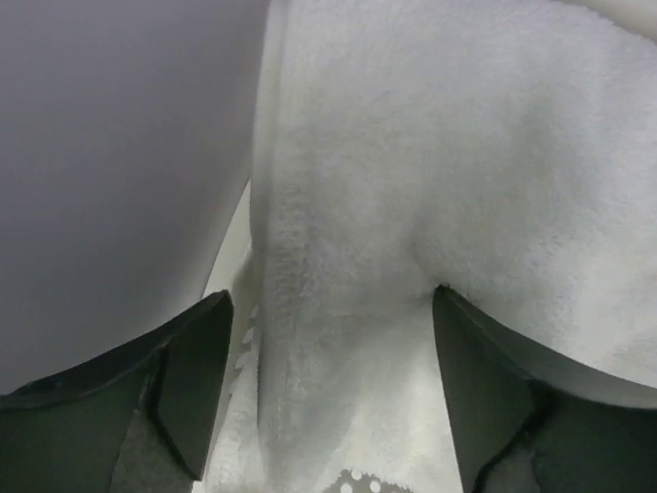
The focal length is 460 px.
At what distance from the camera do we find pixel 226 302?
0.137m

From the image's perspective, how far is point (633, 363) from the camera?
0.457 ft

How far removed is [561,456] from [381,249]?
0.239 feet

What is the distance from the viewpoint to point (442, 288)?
13.8 centimetres

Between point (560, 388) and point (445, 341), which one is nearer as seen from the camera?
point (560, 388)

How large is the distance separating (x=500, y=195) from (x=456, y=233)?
0.016 metres

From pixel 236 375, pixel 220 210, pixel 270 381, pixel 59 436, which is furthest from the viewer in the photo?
pixel 236 375

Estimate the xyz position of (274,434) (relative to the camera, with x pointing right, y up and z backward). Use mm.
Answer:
(-16, -55, -133)

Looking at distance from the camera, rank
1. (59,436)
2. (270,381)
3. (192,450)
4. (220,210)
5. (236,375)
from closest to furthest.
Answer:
(59,436) → (192,450) → (270,381) → (220,210) → (236,375)

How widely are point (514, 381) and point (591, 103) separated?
0.081 m

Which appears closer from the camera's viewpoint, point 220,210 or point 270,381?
point 270,381

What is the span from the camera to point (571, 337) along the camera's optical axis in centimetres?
13.1

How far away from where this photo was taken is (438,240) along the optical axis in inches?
5.11

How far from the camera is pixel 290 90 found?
0.118 metres

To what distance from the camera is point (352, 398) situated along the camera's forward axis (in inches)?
5.74

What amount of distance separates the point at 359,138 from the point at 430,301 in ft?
0.177

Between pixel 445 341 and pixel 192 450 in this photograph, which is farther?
pixel 445 341

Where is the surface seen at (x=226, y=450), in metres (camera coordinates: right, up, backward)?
(-0.039, -0.078, -0.174)

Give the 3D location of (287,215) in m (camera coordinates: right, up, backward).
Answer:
(-0.011, 0.008, -0.124)

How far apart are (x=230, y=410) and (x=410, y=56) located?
0.140m

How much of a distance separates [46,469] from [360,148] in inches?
3.79

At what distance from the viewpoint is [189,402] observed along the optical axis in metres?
0.104

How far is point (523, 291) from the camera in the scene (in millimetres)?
130
